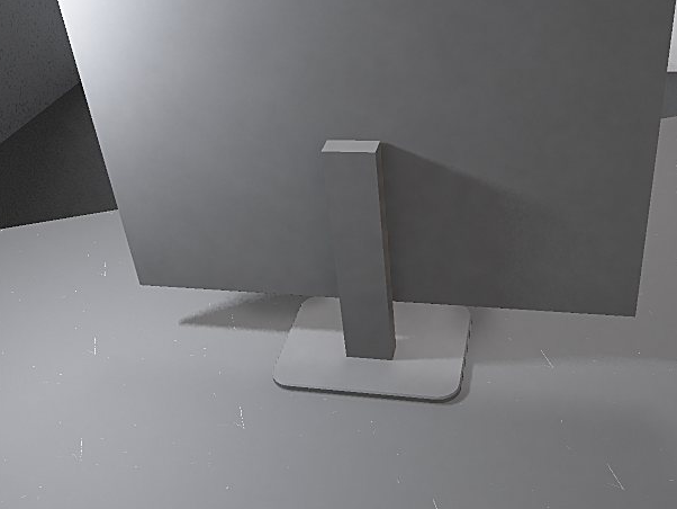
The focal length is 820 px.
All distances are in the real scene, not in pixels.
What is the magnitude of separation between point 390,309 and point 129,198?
324mm

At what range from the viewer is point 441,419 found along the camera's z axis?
881 millimetres

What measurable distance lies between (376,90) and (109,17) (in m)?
0.276

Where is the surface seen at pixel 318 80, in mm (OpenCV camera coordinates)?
(-19, -170, 801)

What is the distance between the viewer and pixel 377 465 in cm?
83.7

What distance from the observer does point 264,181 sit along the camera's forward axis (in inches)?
34.79

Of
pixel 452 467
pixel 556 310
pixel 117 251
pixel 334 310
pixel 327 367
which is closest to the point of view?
pixel 452 467

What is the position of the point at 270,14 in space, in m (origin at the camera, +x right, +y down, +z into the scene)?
(-0.064, -0.227, 0.774)

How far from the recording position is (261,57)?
802 mm

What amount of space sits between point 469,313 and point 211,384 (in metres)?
0.323

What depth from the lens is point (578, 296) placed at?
34.40 inches

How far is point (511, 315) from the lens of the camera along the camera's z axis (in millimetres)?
1013

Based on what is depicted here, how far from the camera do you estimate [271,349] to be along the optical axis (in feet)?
3.297

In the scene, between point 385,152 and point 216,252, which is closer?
point 385,152

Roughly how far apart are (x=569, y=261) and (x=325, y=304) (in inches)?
13.05

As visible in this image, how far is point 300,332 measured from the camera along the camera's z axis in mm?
1010

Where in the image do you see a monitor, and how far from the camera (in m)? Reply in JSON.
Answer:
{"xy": [384, 154], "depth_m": 0.831}

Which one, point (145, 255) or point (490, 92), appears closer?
point (490, 92)
